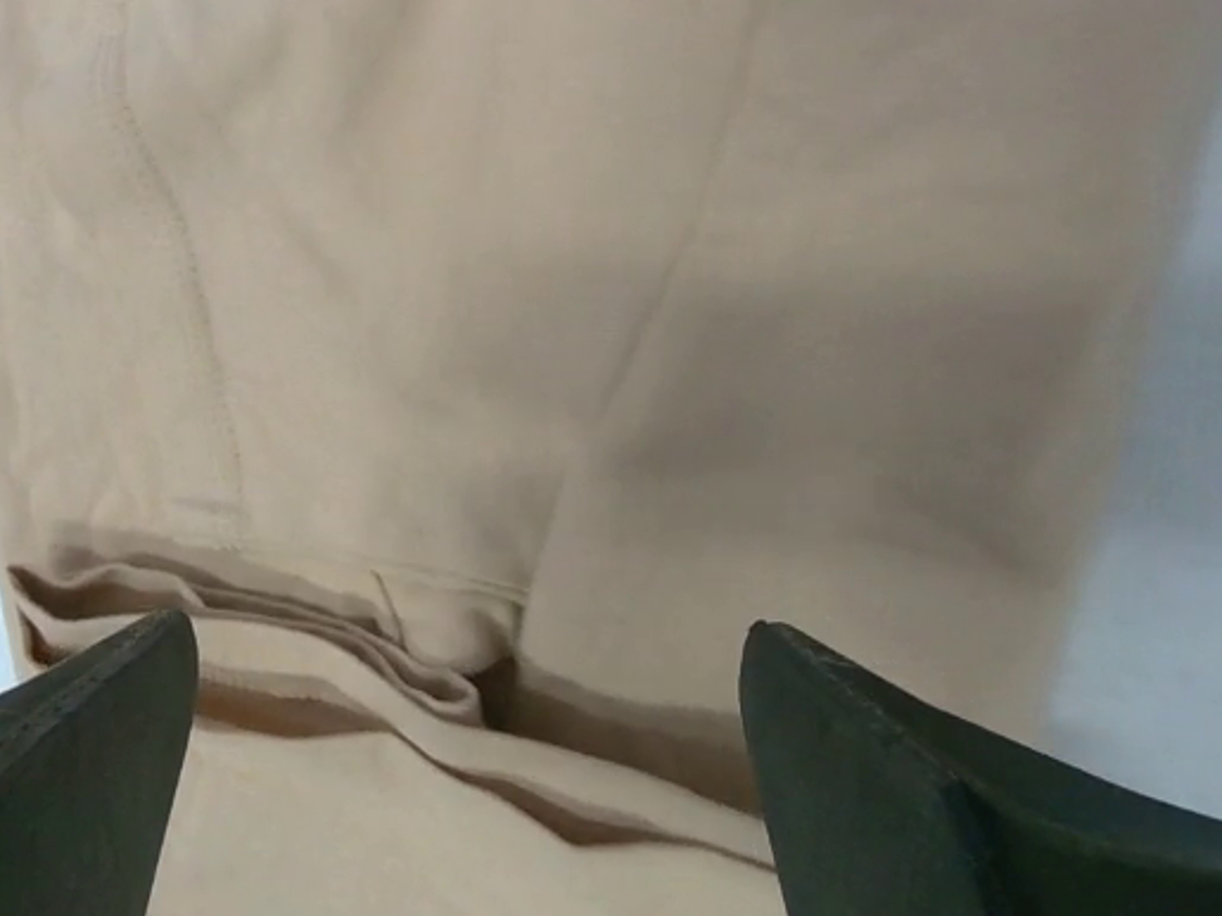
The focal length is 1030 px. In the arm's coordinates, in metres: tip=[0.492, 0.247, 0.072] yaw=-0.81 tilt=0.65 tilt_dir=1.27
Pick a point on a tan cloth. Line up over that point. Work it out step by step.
Tan cloth: at (546, 285)
Spot straight below the gripper: (572, 519)
Gap right in the image ≈ -0.005 m
Gap up in the image ≈ 0.045 m
Image right, in the arm's axes = (cos(yaw), sin(yaw)) = (cos(-0.81), sin(-0.81)) = (0.689, -0.724)
Image up, in the arm's axes = (-sin(yaw), cos(yaw)) = (0.724, 0.689)
Move = gap right × image right + gap up × image up = -0.005 × (0.689, -0.724) + 0.045 × (0.724, 0.689) = (0.029, 0.035) m
Goal = tip + move = (0.492, 0.247) + (0.029, 0.035) = (0.521, 0.282) m
Distance to move = √(0.029² + 0.035²) = 0.045 m
Lined up before moving (within 0.02 m)? 0.045 ≥ 0.02, so no
